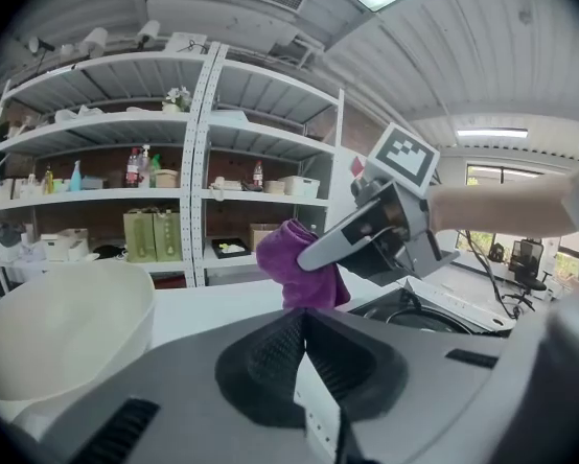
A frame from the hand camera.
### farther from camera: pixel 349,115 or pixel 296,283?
Pixel 349,115 is the more distant one.

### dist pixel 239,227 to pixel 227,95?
They're about 124.0 cm apart.

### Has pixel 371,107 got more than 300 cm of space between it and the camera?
No

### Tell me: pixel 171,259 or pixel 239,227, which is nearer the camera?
Pretty sure it's pixel 171,259.

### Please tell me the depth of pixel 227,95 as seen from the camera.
Estimated at 106.9 cm.

